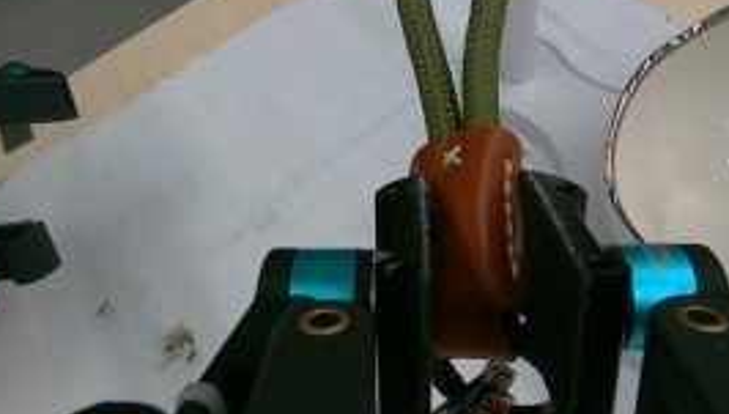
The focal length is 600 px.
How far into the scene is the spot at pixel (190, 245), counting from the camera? 34.1 cm.
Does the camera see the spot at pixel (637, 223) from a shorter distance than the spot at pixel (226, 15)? Yes.
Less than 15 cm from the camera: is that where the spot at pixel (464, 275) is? Yes.
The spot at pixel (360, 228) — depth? 32.1 cm.
